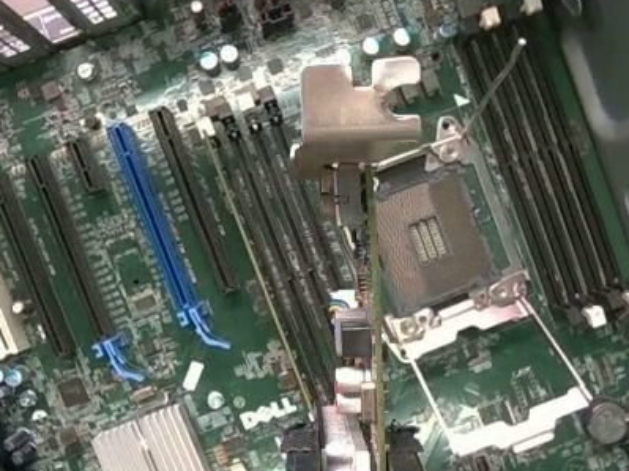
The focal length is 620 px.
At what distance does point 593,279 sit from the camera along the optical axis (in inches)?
11.53

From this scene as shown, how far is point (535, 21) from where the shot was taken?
296 mm

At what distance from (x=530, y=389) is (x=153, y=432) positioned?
7.06 inches

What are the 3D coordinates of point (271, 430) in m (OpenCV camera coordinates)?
(-0.020, 0.093, 0.292)

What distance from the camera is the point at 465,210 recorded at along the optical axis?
293 mm

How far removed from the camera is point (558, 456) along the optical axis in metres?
0.295

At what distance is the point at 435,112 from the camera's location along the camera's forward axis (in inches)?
11.58

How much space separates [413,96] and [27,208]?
18.6cm

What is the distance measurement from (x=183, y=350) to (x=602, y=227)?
206mm

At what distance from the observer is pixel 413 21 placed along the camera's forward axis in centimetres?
29.4

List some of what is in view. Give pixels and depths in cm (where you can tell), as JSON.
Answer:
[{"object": "empty CPU socket", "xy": [432, 240], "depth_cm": 29.2}, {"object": "gpu", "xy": [353, 334]}]

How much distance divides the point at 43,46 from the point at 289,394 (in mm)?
194

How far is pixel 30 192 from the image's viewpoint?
287 mm

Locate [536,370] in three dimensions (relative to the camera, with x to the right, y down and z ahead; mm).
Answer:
(107, 65, 295)

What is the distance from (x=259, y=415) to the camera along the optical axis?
0.291 meters
